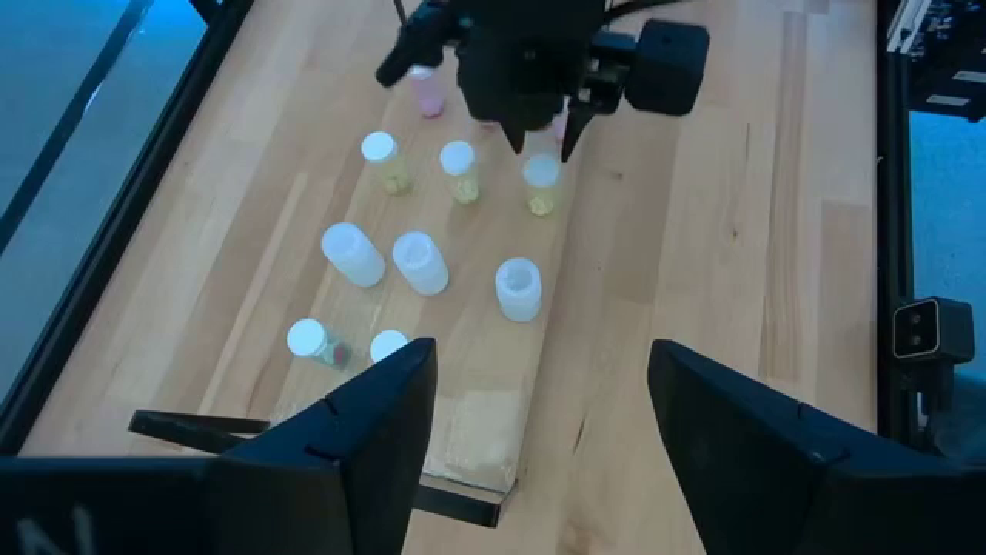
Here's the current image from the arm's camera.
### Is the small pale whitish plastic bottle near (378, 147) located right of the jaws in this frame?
no

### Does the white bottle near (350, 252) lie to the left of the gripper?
yes

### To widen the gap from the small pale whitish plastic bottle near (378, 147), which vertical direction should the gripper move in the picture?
down

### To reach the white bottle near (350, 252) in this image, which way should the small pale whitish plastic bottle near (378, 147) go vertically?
down

